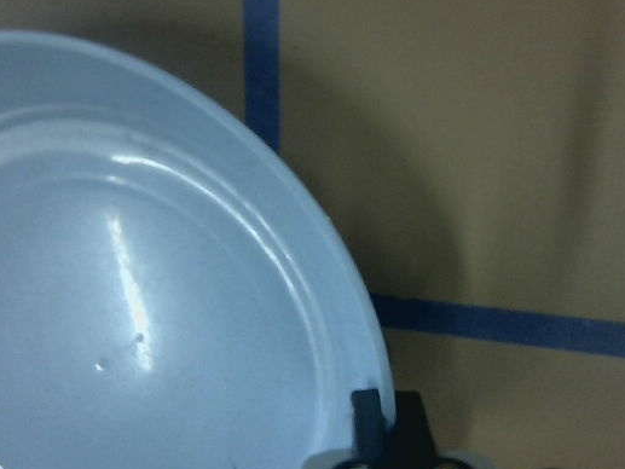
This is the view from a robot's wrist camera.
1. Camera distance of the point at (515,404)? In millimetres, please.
155
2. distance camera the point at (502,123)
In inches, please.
5.4
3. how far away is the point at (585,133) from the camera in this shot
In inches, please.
5.2
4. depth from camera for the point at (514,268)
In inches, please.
5.7
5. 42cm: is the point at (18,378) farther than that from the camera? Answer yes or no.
No.
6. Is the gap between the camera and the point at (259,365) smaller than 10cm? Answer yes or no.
No.
